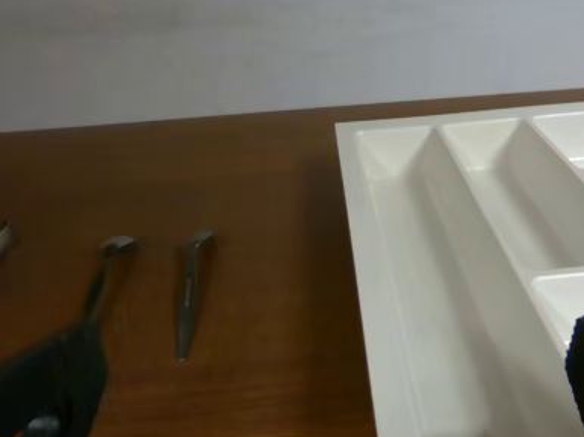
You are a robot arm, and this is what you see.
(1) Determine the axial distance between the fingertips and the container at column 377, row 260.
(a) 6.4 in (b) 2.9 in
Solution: a
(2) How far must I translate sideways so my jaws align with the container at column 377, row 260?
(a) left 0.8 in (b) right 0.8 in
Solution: b
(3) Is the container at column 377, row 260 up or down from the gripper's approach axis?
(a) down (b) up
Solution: a
